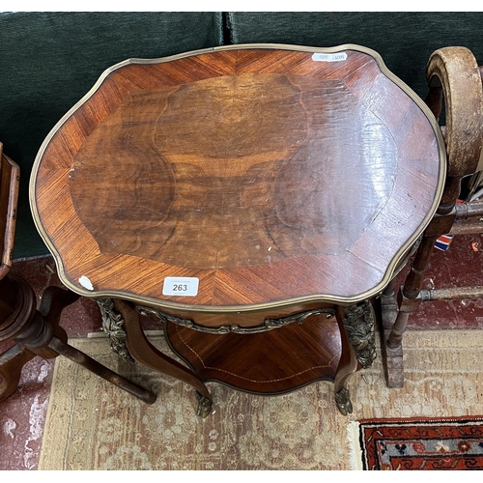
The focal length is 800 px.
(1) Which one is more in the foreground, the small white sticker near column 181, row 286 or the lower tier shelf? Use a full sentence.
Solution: Looking at the small white sticker near column 181, row 286 and the lower tier shelf, what sits nearer the lens is the small white sticker.
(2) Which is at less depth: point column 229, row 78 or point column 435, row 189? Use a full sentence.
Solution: Between point column 229, row 78 and point column 435, row 189, the one more in the foreground is point column 435, row 189.
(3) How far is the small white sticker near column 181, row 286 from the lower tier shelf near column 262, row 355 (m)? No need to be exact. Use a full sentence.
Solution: The actual distance between the small white sticker near column 181, row 286 and the lower tier shelf near column 262, row 355 is close to 0.6 m.
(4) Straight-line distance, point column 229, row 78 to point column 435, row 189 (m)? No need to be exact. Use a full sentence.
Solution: Taking depth into account, point column 229, row 78 and point column 435, row 189 are 0.4 m apart.
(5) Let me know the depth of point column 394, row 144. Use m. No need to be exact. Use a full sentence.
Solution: Point column 394, row 144 lies at roughly 1.2 m from the camera.
